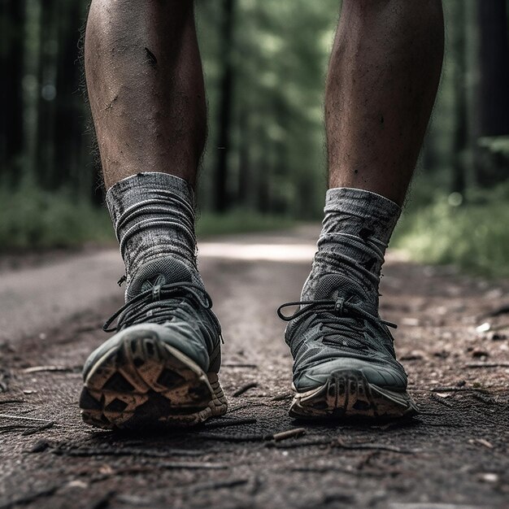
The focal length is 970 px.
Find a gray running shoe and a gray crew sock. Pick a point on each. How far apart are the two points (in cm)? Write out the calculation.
Gray running shoe: pixel (156, 355), depth ~ 74.9 cm
Gray crew sock: pixel (154, 219), depth ~ 88.1 cm
Difference across the image ~ 11.0 cm
Depth difference = 88.1 - 74.9 = 13.2 cm
Total distance = sqrt(difference across the image**2 + depth difference**2) = sqrt(11.0**2 + 13.2**2) = 17.2 cm
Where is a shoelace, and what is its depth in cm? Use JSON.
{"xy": [337, 316], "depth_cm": 89.8}
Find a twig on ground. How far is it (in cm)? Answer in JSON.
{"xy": [125, 452], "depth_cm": 75.5}
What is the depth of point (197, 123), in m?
0.951
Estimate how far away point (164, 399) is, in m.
0.774
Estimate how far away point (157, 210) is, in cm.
88.6
